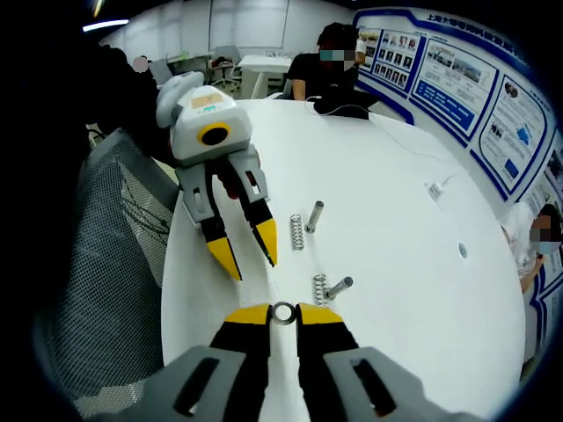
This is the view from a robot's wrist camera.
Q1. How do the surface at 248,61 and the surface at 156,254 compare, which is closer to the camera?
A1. The surface at 156,254.

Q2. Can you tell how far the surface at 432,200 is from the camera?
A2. Roughly 36.8 centimeters.

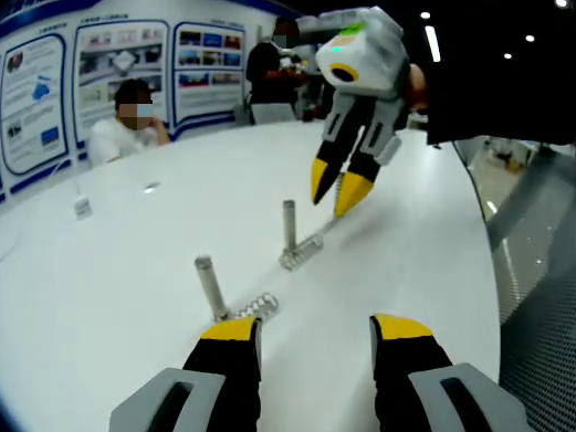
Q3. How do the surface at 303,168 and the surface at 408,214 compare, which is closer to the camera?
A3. The surface at 408,214.

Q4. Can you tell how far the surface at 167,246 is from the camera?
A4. Roughly 25.7 centimeters.

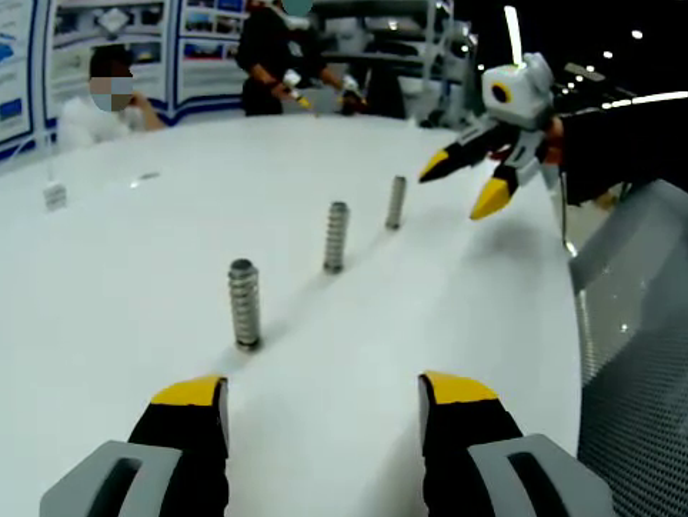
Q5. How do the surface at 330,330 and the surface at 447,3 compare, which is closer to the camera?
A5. The surface at 330,330.

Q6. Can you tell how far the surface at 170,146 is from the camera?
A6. Roughly 61.9 centimeters.

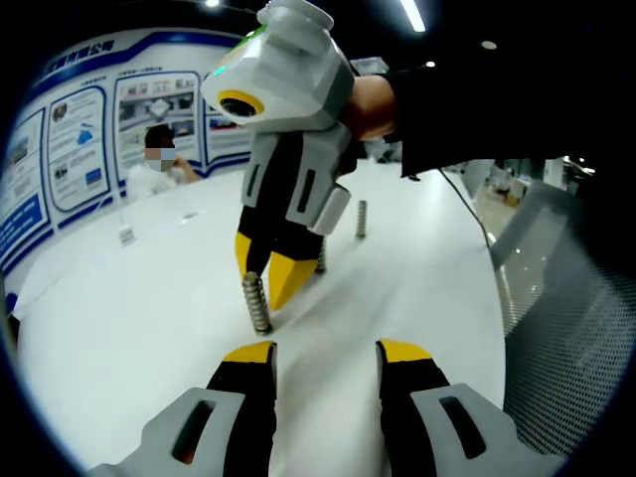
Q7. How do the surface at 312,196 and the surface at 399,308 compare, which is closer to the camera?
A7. The surface at 312,196.

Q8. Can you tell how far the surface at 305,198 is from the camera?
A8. Roughly 12.2 centimeters.

